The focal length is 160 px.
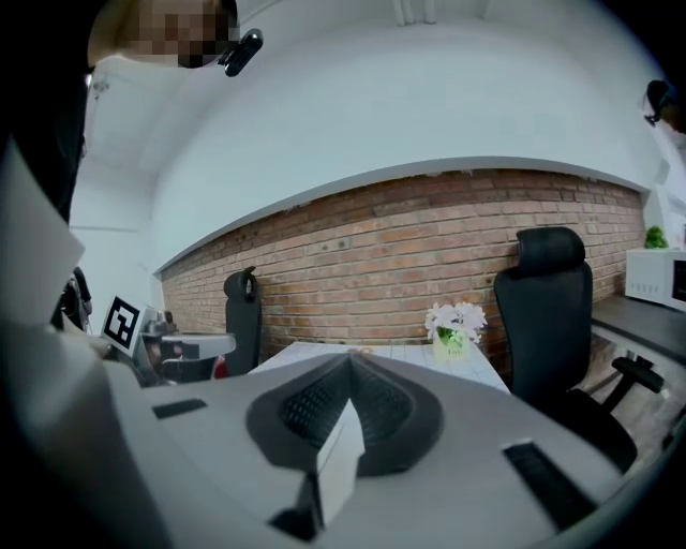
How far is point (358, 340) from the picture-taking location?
717 mm

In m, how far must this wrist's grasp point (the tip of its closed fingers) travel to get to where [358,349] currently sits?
0.590

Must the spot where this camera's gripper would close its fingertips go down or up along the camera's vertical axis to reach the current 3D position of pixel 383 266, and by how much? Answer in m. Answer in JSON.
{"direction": "up", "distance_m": 0.080}

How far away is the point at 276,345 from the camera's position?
870mm

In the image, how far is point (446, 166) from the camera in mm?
493

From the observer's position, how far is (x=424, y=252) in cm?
61.7

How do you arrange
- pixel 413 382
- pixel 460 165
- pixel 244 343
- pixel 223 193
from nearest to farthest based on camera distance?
pixel 413 382 → pixel 460 165 → pixel 244 343 → pixel 223 193

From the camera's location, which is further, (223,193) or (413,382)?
(223,193)

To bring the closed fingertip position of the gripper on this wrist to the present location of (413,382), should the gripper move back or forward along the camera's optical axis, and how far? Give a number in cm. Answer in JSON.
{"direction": "back", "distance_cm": 4.2}

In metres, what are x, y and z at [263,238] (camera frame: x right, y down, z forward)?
(-0.502, -0.200, 0.861)

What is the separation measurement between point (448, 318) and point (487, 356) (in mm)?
436

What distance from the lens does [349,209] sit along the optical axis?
0.701m

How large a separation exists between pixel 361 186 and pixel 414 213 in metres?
0.266

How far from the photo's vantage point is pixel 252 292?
0.806 metres

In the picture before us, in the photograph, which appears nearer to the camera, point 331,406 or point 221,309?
point 331,406

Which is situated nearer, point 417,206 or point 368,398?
point 368,398

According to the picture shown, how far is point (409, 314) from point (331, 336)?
0.383 meters

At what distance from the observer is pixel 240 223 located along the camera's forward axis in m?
0.792

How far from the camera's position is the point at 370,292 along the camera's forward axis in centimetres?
69.1

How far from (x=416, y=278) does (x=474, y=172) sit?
54.1cm

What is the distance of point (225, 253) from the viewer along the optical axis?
984 mm

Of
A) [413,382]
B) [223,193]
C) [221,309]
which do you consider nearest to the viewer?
[413,382]

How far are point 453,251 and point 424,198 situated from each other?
24.7cm

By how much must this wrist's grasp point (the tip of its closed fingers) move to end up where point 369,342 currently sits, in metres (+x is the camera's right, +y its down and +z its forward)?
(0.098, 0.267, 0.595)

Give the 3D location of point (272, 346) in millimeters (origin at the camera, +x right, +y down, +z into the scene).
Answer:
(-468, 452, 879)

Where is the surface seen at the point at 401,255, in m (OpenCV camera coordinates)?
(0.215, -0.071, 0.645)

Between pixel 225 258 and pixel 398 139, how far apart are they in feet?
4.080
